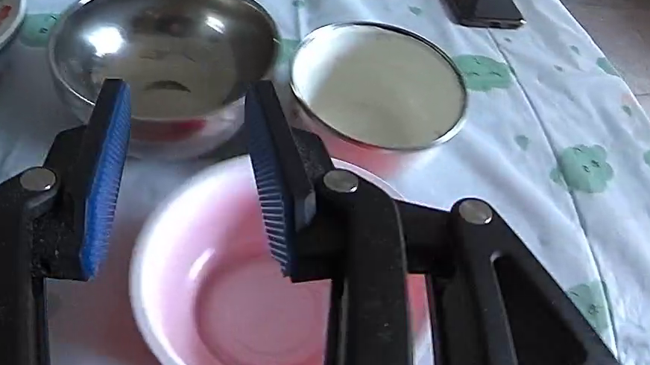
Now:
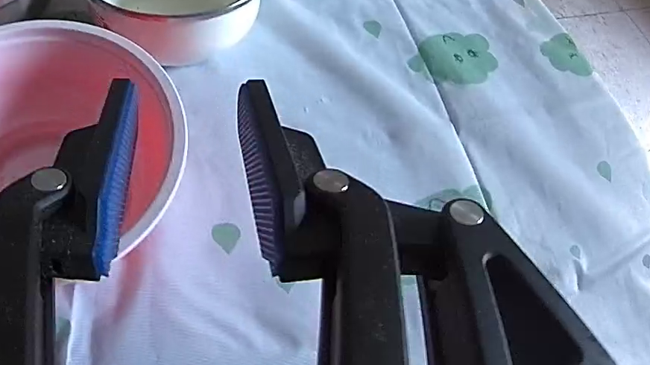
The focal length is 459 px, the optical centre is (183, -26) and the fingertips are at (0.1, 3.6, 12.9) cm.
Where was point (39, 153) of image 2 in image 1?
[261, 269]
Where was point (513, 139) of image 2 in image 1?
[624, 240]
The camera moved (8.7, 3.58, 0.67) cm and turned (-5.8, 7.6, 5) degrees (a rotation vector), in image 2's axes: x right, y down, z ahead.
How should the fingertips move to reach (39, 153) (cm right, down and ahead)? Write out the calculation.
Match in image 1: (261, 269)
Lens distortion: too large to triangulate
Depth by eye: about 18.6 cm
Right of the camera: about -6.4 cm
Down from the camera: about 8.0 cm
From the fingertips = (right, down, depth) - fingertips = (-6.4, 8.0, 18.6) - (0.1, 3.6, 12.9) = (-6.5, 4.4, 5.7) cm
Is that point where the fingertips would close? no
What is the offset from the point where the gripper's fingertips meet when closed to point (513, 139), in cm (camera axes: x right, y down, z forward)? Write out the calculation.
Match in image 1: (624, 240)
Lens distortion: too large to triangulate
Depth by eye: about 18.3 cm
Right of the camera: about 17.2 cm
Down from the camera: about 8.7 cm
From the fingertips = (right, down, depth) - fingertips = (17.2, 8.7, 18.3) - (0.1, 3.6, 12.9) = (17.1, 5.1, 5.4) cm
Is that point where the fingertips would close? no
